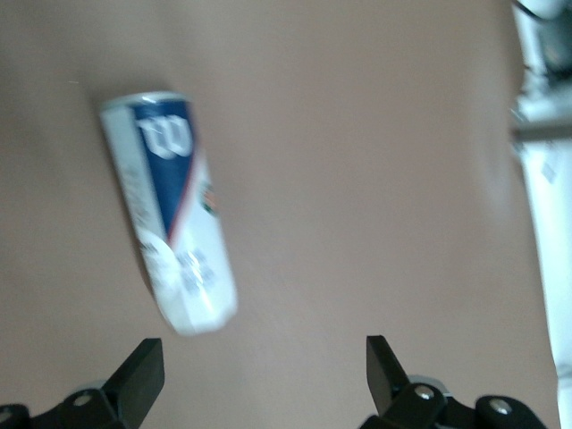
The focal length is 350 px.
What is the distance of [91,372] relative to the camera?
34.5 cm

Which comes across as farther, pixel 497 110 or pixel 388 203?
pixel 497 110

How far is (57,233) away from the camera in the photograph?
12.47 inches

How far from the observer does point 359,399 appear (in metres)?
0.477

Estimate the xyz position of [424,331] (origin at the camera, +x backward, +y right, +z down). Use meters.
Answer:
(-0.504, 0.200, 0.169)

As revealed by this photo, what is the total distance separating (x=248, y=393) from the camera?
0.412 meters

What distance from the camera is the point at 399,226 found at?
46.2 cm

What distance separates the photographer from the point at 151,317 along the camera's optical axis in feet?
1.180

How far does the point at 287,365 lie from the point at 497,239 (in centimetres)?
37.4

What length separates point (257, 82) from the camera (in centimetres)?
36.6

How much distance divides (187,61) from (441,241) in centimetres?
40.2

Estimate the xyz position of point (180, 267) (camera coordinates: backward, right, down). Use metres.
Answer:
(-0.308, -0.096, 0.046)

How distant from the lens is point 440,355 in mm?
522

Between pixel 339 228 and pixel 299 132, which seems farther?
pixel 339 228

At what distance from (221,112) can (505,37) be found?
0.422m

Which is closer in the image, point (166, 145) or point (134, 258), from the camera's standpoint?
point (166, 145)

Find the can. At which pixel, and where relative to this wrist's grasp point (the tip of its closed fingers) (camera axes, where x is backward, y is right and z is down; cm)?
[171,232], offset (-13.0, -8.9, -4.5)

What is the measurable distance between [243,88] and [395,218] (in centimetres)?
25.2
